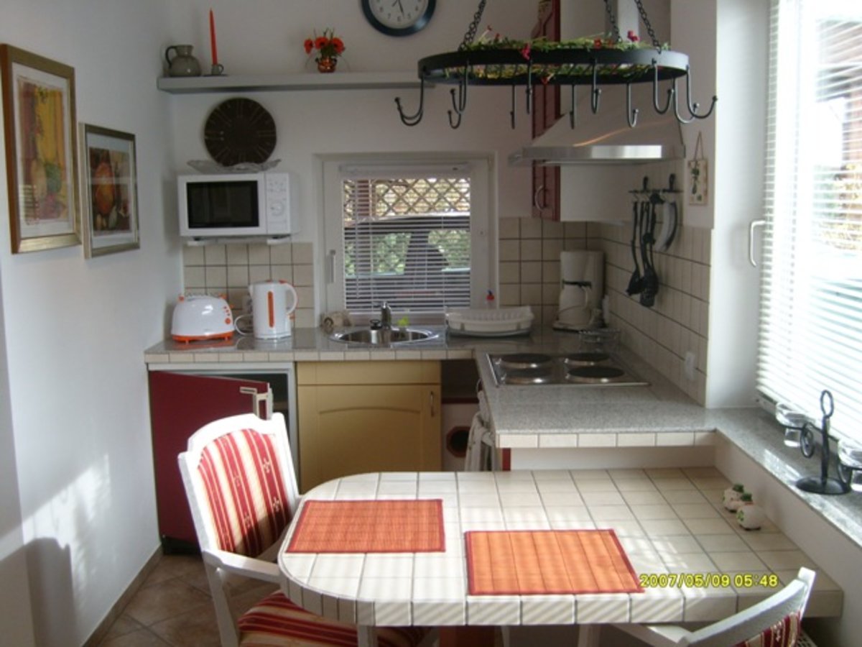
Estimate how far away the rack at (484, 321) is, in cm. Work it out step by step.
Edge pixels: (445, 322), (534, 319)
Actual size ≈ 40.5 cm
Apparent size = √((534 − 445)² + (322 − 319)²) = 89 px
Focal length ≈ 870 px
Depth = focal length × actual size ÷ apparent size = 870 × 40.5 ÷ 89 = 395.9 cm
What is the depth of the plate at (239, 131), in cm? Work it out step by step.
Edge pixels: (202, 132), (277, 131)
Actual size ≈ 34.2 cm
Apparent size = √((277 − 202)² + (132 − 131)²) = 75 px
Depth = focal length × actual size ÷ apparent size = 870 × 34.2 ÷ 75 = 396.7 cm
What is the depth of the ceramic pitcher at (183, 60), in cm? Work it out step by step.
Edge pixels: (165, 69), (201, 69)
Actual size ≈ 16.6 cm
Apparent size = 201 − 165 = 36 px
Depth = focal length × actual size ÷ apparent size = 870 × 16.6 ÷ 36 = 401.2 cm
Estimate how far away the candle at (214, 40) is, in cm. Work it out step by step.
Edge pixels: (210, 9), (214, 65)
Actual size ≈ 25.3 cm
Apparent size = √((214 − 210)² + (65 − 9)²) = 56 px
Depth = focal length × actual size ÷ apparent size = 870 × 25.3 ÷ 56 = 393.1 cm
